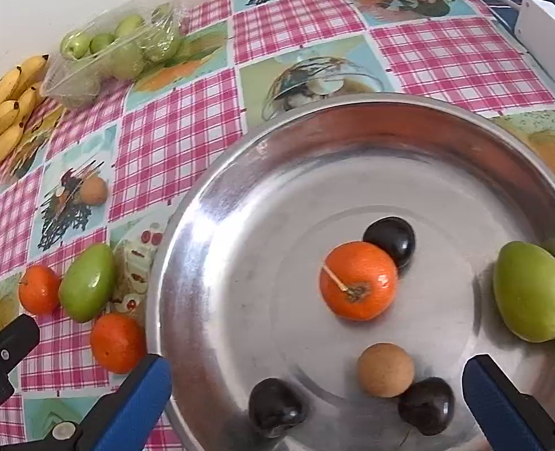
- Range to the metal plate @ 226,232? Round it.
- 21 cm
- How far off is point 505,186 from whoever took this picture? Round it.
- 16 cm
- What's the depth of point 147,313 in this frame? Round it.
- 17 cm
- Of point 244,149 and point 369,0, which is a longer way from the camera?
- Point 369,0
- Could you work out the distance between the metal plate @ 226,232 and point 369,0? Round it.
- 28 cm
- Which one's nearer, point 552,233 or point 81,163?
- Point 552,233
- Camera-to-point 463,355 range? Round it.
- 15 cm
